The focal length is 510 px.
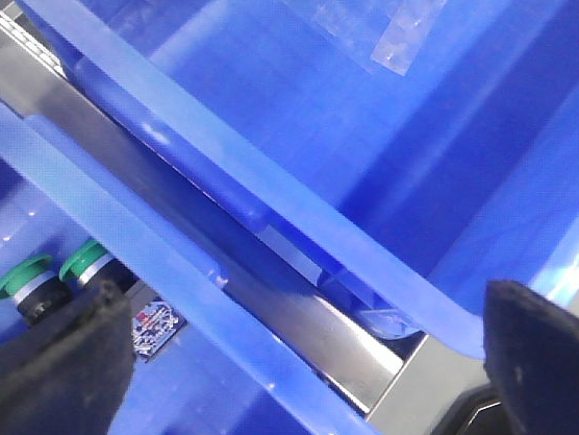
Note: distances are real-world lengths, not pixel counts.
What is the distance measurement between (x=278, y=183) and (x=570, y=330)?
13.0 centimetres

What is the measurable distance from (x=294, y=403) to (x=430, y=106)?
0.269 meters

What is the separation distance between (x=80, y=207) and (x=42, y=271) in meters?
0.148

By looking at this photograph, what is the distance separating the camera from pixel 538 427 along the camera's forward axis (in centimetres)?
8.7

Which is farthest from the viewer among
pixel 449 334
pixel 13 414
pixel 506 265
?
pixel 506 265

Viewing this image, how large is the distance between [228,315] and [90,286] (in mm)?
158

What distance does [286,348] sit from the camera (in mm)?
185

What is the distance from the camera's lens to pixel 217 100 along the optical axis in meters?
0.371

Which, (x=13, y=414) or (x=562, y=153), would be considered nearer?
(x=13, y=414)

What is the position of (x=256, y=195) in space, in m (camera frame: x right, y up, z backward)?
(-0.012, 0.008, -0.194)

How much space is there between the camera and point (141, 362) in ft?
1.103

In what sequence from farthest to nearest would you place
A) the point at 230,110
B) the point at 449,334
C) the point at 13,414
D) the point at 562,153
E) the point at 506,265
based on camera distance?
1. the point at 230,110
2. the point at 562,153
3. the point at 506,265
4. the point at 449,334
5. the point at 13,414

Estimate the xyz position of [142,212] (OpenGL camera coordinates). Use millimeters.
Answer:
(-56, 2, -197)

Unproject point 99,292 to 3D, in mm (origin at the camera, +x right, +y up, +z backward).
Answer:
(-33, -13, -91)

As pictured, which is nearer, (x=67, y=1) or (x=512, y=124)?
(x=67, y=1)

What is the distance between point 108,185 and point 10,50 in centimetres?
21.7

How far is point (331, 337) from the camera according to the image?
0.329m

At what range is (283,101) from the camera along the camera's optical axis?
1.230 ft

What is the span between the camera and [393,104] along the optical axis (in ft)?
1.245

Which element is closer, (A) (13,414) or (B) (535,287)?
(A) (13,414)

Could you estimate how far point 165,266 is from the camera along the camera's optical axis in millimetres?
186

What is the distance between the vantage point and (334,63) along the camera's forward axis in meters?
0.384

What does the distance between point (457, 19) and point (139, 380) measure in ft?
1.151
